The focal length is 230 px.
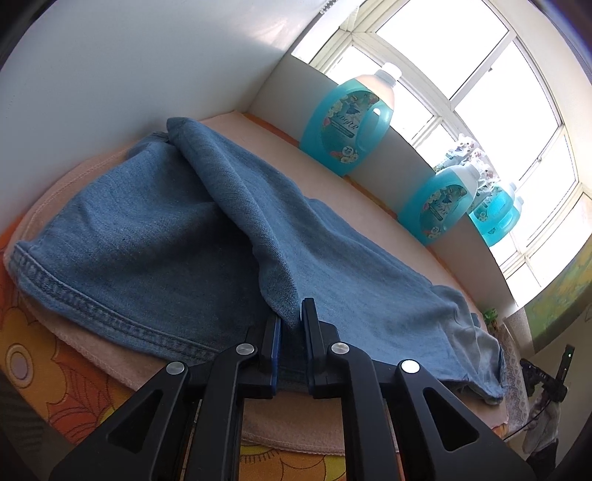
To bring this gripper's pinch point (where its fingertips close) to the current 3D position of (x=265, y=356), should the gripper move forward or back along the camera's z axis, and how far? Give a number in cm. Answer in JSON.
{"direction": "back", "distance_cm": 5.7}

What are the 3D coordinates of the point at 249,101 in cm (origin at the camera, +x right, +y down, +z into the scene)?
(-10.8, -36.2, 48.4)

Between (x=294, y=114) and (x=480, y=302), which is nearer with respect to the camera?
(x=294, y=114)

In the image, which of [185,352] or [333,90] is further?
[333,90]

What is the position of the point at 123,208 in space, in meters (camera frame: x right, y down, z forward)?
(-0.106, -0.023, 0.113)

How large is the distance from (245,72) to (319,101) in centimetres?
20.0

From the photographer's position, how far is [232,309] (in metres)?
0.14

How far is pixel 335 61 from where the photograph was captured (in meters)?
0.95

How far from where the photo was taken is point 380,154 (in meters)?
0.54

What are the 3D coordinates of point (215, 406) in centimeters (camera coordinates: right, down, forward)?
(-2.1, 4.5, 4.9)

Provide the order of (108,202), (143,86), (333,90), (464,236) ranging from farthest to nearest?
(464,236)
(333,90)
(143,86)
(108,202)

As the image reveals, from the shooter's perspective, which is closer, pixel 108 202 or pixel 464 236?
pixel 108 202

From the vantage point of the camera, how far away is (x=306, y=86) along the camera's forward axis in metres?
0.46

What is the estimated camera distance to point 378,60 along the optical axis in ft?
2.91

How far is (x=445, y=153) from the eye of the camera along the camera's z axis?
0.66m

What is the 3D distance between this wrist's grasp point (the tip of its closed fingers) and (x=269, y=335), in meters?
0.04

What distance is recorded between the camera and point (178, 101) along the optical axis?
0.25 metres

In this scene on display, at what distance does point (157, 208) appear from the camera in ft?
0.45

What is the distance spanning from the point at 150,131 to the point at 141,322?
25.6cm

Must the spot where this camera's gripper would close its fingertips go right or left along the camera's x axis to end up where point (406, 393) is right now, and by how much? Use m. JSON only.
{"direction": "right", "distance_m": 0.036}

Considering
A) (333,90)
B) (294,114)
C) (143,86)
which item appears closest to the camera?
(143,86)

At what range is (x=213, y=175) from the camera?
0.16 m

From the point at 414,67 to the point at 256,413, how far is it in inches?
59.01

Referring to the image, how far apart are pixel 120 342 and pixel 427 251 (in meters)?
0.69

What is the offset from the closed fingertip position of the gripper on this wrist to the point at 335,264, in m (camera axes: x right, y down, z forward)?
(0.043, -0.016, 0.093)

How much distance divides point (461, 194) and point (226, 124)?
588 mm

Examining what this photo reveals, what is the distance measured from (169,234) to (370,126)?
0.49 m
